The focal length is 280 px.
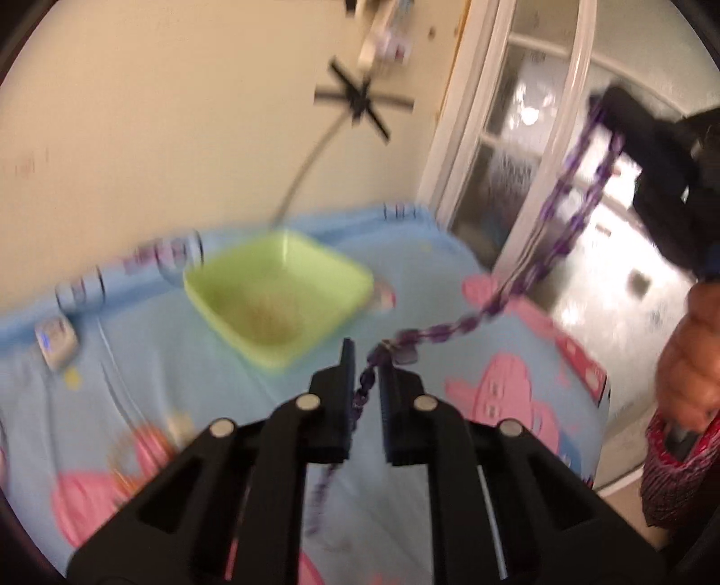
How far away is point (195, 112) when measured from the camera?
239 millimetres

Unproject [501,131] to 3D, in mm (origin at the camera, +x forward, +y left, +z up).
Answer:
(504, -313, 353)

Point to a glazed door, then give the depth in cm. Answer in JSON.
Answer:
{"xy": [517, 158], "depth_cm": 49.9}

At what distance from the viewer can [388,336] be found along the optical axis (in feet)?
1.067

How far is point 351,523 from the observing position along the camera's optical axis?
15.4cm

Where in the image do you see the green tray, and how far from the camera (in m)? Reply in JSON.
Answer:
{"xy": [288, 358], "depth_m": 0.213}

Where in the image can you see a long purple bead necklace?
[557, 243]

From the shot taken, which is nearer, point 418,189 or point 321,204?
point 321,204

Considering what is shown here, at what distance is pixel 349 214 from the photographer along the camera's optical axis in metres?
0.505

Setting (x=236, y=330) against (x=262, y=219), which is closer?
(x=236, y=330)

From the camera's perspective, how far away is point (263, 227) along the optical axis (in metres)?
0.406

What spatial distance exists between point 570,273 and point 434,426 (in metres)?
0.589

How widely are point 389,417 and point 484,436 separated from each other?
0.029 meters

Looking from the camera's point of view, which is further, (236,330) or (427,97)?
(427,97)

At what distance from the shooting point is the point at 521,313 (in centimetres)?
42.1

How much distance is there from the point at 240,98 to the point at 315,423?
1.202ft

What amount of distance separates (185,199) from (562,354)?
605mm

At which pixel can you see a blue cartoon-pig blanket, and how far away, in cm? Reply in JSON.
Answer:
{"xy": [449, 315], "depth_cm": 38.0}

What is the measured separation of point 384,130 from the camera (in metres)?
0.460

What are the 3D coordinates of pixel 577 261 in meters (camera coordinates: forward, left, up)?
(0.456, -0.448, 0.053)

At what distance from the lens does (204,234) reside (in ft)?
1.098
